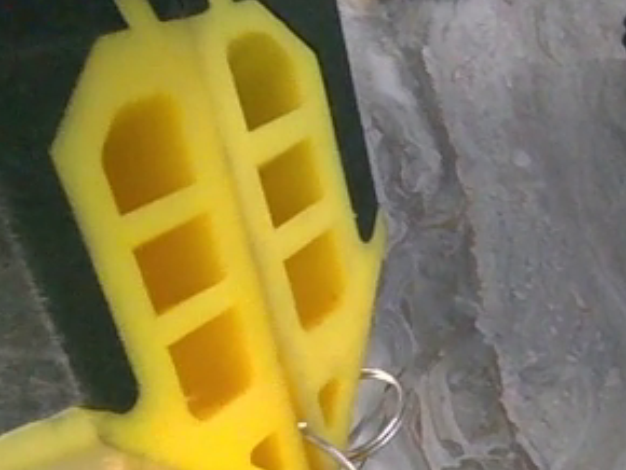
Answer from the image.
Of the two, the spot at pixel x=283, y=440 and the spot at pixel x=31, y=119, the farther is the spot at pixel x=283, y=440.
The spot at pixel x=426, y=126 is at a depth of 17.1 inches.
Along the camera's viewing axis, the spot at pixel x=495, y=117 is 17.6 inches out.
